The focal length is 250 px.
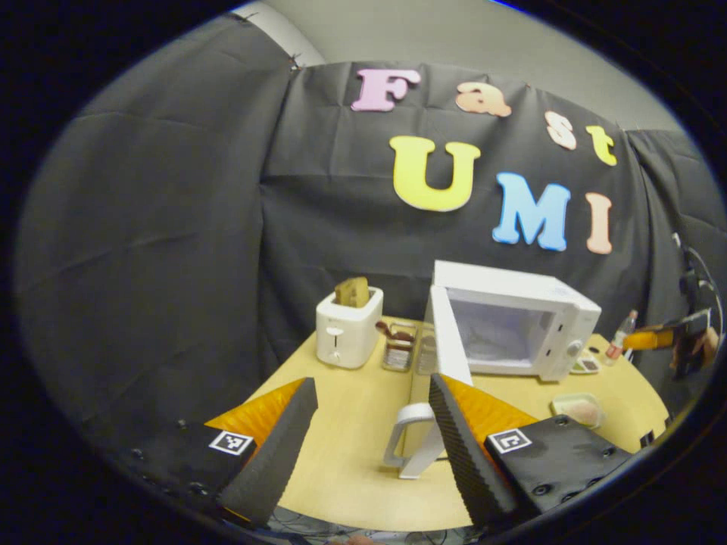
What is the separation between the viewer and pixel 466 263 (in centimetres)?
86.8

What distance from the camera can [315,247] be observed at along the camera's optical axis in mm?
901

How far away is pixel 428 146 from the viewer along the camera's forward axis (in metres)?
0.778

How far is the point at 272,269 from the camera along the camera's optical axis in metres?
0.915

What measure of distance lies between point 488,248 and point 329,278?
2.082 feet

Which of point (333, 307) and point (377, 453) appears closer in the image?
point (377, 453)

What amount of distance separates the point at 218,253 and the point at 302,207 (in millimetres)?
366

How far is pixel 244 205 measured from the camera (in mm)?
760

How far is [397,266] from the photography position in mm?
888

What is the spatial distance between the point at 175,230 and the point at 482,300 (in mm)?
825

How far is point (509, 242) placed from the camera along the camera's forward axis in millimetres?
823

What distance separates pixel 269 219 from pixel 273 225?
28 millimetres

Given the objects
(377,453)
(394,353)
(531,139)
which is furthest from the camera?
(531,139)

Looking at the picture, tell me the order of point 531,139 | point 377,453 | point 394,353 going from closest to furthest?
1. point 377,453
2. point 394,353
3. point 531,139

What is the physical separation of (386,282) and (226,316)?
61.2 centimetres

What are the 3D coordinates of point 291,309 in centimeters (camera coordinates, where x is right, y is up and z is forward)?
(-30.9, -18.0, 98.7)

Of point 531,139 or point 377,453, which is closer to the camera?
point 377,453

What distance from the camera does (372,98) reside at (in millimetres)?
772

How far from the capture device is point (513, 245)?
0.817m

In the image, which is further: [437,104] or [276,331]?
[276,331]

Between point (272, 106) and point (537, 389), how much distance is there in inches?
56.31

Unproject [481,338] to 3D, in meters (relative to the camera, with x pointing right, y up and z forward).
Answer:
(0.389, -0.249, 0.707)

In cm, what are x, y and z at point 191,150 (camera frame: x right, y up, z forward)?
(-51.7, 41.4, 49.4)
